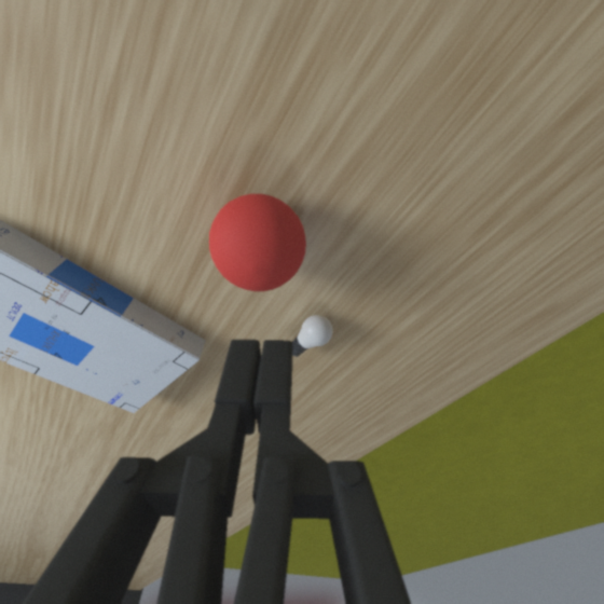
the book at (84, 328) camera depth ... 25.8 cm.
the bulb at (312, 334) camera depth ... 27.1 cm.
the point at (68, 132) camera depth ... 18.8 cm.
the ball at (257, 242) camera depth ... 17.2 cm.
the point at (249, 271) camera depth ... 18.0 cm.
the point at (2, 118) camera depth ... 18.2 cm.
